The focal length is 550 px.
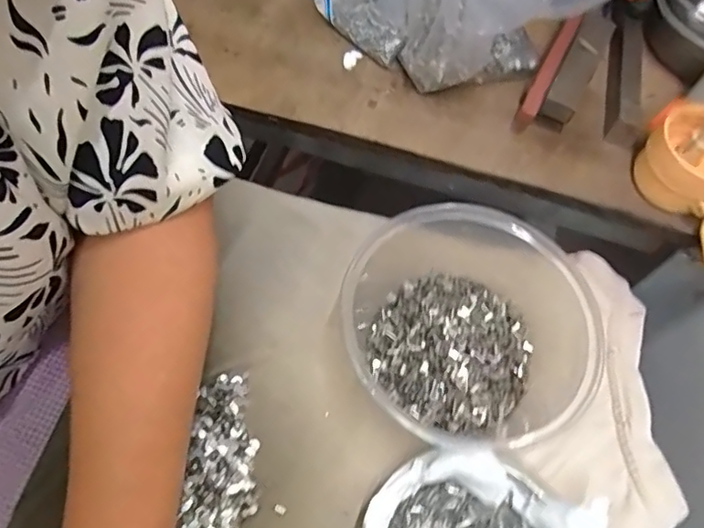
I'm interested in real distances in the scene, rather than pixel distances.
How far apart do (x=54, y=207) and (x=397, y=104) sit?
0.884 feet

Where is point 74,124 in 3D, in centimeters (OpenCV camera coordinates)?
(-10.4, -5.2, 20.5)

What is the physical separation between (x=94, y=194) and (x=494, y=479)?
24.4 centimetres

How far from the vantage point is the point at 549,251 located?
1.061 feet

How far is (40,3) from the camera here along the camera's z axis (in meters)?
0.183

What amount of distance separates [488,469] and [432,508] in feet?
0.148

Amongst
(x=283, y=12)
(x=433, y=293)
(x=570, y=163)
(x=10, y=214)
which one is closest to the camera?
(x=10, y=214)

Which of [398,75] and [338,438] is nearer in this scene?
[338,438]

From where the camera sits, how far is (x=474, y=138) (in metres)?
0.413

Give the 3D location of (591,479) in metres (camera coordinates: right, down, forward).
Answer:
(0.144, 0.130, 0.331)

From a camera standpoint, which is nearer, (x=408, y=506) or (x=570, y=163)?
(x=408, y=506)

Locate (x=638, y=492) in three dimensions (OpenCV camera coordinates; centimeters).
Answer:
(17.1, 13.7, 32.6)

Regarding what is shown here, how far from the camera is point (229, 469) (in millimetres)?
313

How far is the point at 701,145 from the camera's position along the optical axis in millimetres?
374

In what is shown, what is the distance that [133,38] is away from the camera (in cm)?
21.6

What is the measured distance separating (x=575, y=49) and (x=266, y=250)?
0.945 feet

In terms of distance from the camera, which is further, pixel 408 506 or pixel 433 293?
pixel 433 293

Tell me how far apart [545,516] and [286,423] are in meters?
0.154

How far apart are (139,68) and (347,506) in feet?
0.825

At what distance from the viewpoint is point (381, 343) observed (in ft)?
1.176

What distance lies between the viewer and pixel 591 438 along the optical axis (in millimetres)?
349

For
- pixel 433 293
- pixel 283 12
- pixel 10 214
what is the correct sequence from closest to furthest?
1. pixel 10 214
2. pixel 433 293
3. pixel 283 12

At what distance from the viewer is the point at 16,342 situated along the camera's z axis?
257mm
